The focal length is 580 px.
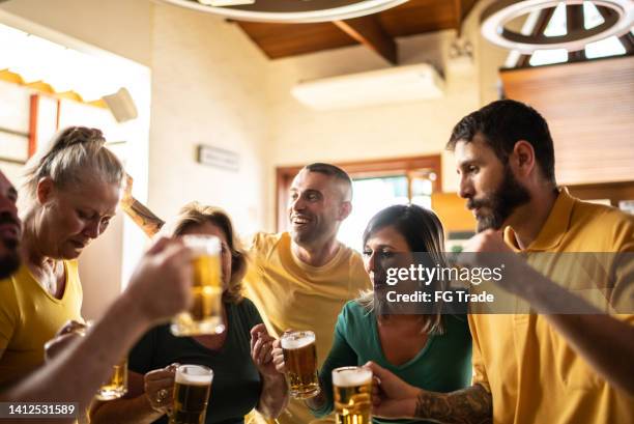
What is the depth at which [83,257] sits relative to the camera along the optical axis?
5.11ft

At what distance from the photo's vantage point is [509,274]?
2.80 feet

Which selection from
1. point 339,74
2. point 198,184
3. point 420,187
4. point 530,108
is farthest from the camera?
point 339,74

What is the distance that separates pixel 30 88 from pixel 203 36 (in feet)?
3.28

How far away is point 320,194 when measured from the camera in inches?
73.7

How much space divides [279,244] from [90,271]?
0.61 m

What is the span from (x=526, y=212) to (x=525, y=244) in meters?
0.07

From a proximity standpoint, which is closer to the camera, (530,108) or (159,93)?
(530,108)

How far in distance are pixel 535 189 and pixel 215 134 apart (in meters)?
1.93

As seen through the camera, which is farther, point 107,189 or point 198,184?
point 198,184

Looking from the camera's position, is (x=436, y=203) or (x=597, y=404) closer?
(x=597, y=404)

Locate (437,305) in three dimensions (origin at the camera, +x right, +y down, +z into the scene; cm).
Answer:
(27, 21, 131)

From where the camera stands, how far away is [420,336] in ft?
4.22

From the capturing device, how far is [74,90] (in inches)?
72.3

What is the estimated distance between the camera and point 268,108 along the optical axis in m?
3.20

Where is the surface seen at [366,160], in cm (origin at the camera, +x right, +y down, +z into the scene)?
(34, -35, 397)

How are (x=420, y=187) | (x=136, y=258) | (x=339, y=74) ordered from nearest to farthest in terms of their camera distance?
1. (x=136, y=258)
2. (x=420, y=187)
3. (x=339, y=74)

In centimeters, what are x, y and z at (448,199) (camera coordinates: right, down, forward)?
(65, -6, 290)

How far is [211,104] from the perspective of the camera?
2.98 meters

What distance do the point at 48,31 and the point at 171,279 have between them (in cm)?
115

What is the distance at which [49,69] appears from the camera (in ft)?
6.05

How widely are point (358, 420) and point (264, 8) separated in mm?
758

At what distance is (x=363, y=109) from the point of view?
4109 mm
